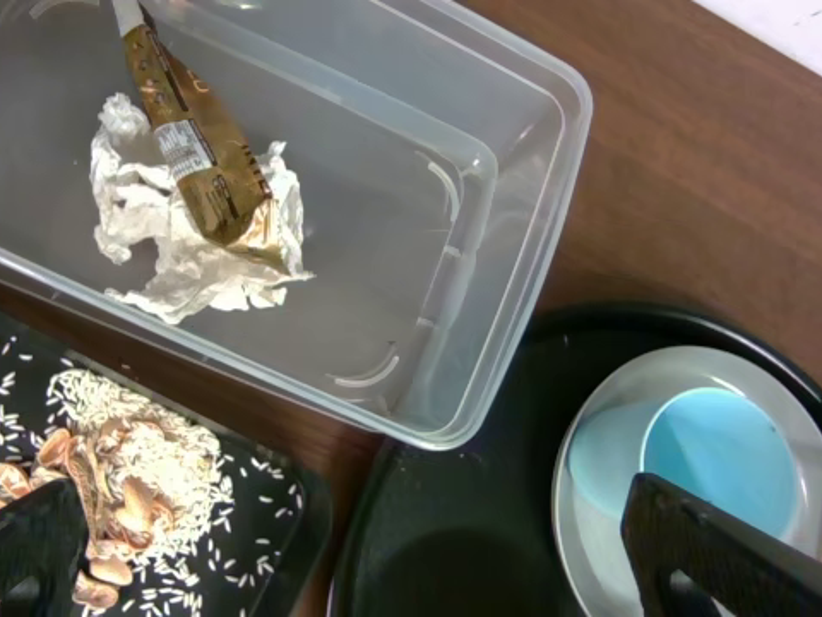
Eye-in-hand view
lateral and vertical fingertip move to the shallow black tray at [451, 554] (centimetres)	5.1 right, 18.5 down
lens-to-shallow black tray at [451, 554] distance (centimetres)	30.8
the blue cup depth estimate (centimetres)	28.2
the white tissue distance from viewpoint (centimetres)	26.3
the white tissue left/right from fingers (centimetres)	7.1 left
